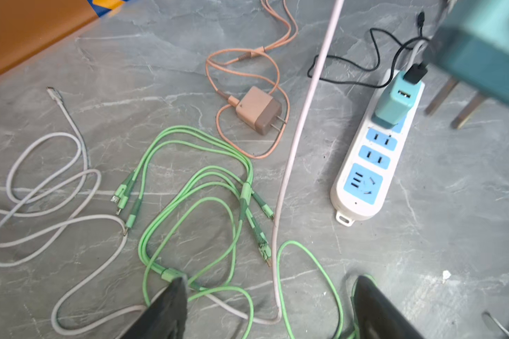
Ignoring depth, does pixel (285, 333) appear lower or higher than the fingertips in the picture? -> Lower.
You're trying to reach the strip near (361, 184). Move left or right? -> Right.
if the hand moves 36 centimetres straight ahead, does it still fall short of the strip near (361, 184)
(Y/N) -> N.
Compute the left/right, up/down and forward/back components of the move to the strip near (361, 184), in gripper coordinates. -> Right 9.5 centimetres; down 4.9 centimetres; forward 14.8 centimetres.
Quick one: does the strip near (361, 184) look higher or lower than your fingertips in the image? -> Higher.
